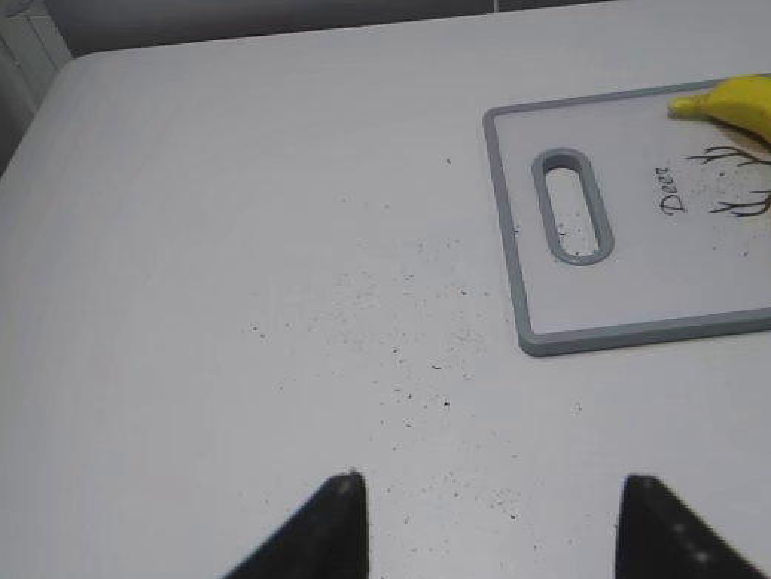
Aiming the tool tip at the yellow banana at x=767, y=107 without moving forward requires 18.2cm right and 4.3cm up.
The cutting board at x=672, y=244 is located 36.0cm from the end effector's fingertips.
